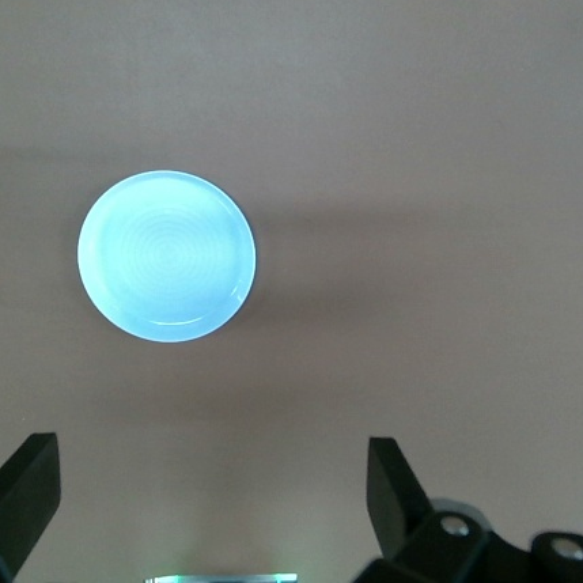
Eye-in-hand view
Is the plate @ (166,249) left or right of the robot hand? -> Left.
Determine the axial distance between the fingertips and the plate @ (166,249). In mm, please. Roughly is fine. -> Around 406 mm.
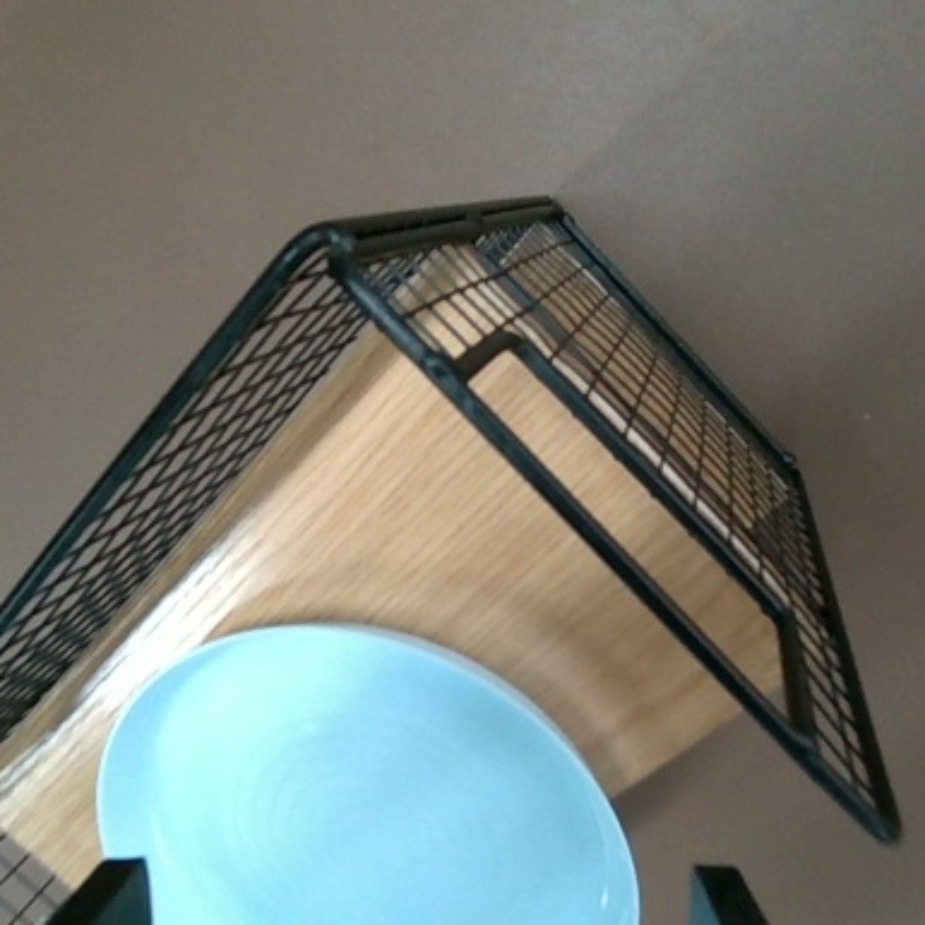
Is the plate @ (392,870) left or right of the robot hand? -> Left.
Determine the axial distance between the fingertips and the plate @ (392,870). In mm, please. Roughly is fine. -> Around 138 mm.
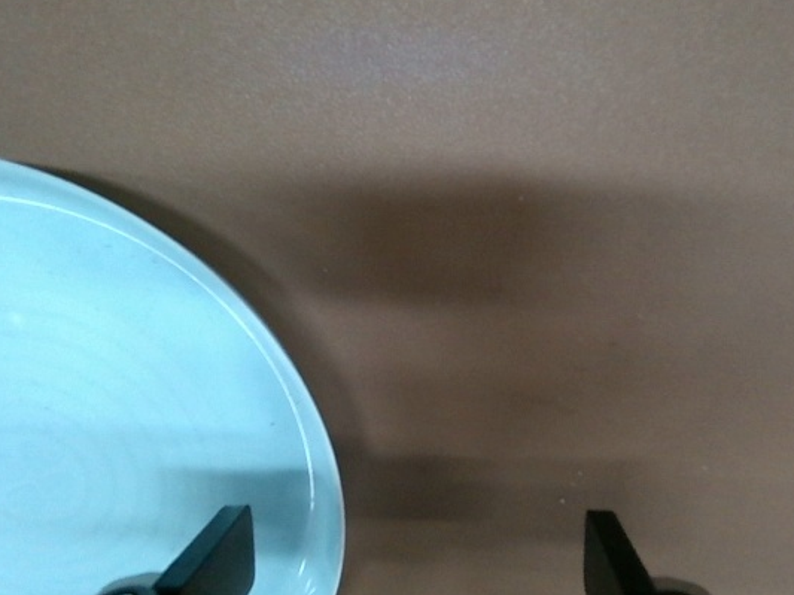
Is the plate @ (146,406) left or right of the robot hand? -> Left.
